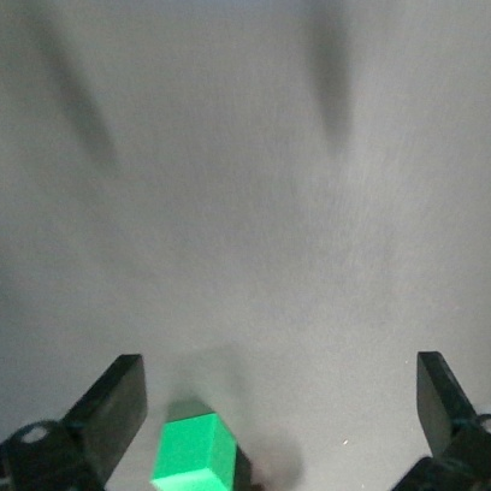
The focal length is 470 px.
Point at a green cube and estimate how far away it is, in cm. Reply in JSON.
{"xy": [196, 448], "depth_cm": 26.1}
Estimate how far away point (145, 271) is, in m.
0.212
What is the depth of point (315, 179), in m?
0.190
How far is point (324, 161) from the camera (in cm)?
18.6
